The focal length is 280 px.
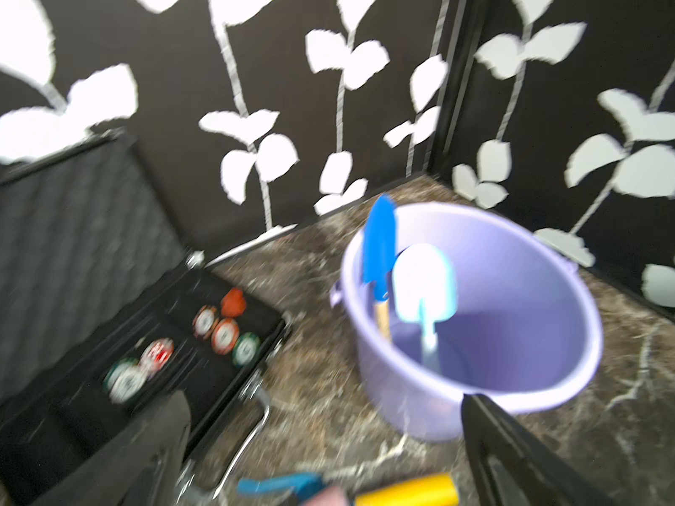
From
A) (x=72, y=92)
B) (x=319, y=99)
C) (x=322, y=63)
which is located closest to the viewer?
(x=72, y=92)

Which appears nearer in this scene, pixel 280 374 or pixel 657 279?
pixel 280 374

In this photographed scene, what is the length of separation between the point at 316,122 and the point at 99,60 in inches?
12.28

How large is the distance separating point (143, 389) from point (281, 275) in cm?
24.2

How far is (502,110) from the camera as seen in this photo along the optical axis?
0.601 metres

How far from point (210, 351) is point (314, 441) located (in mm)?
173

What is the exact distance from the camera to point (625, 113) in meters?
0.459

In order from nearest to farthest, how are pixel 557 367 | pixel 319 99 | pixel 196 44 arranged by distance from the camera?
pixel 557 367 < pixel 196 44 < pixel 319 99

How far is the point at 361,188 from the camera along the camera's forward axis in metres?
0.677

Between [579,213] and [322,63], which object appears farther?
[579,213]

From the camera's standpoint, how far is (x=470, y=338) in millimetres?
392

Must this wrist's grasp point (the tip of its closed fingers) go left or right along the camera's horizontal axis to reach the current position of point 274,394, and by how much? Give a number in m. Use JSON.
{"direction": "left", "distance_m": 0.077}

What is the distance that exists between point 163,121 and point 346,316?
369mm

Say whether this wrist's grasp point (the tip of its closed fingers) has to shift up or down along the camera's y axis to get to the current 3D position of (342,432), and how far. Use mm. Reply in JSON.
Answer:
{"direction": "down", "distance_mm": 148}

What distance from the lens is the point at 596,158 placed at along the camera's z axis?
509mm

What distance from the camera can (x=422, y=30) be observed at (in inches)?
21.07

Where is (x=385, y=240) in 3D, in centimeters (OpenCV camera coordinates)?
(5.4, -1.4, 32.9)

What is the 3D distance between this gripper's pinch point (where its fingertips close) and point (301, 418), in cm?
28.8

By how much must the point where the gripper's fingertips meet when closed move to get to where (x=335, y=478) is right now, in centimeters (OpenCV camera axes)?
(0.2, 17.6, 21.0)

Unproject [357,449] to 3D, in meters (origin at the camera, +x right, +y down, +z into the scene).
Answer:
(0.022, 0.207, 0.326)

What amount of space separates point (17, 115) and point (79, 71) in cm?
7.9

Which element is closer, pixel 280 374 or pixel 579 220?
pixel 280 374

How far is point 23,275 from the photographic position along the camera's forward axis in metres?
0.293

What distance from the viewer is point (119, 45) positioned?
30.7 cm

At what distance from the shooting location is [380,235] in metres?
0.320

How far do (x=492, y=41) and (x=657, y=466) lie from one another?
0.648m

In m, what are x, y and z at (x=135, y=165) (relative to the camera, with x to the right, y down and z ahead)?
(-0.269, -0.109, 0.360)
